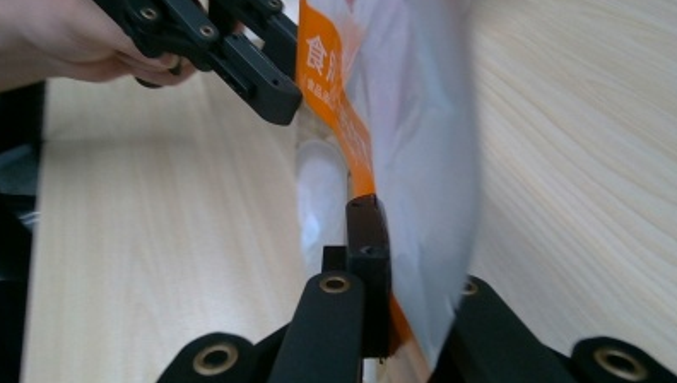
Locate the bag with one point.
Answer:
(414,146)

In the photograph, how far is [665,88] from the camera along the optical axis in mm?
264

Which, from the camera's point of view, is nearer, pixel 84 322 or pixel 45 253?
pixel 84 322

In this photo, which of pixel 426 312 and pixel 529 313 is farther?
pixel 529 313

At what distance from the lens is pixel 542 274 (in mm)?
198

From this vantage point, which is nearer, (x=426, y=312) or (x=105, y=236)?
(x=426, y=312)

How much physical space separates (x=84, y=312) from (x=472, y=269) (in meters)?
0.235

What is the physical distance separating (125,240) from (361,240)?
23.3cm

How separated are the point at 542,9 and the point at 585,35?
52 mm

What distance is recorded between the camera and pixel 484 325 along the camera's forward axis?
0.060m

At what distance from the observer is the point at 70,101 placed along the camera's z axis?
37.6 centimetres

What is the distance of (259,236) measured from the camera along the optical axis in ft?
0.792

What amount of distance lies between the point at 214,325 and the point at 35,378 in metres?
0.105

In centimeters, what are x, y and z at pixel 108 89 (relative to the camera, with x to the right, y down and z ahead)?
(-23.4, -10.4, 37.8)

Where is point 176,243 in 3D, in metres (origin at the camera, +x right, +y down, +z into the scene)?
(-0.108, 0.035, 0.249)

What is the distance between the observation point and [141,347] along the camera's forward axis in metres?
0.209

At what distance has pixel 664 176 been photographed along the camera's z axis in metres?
0.222

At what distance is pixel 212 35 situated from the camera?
16.2 centimetres
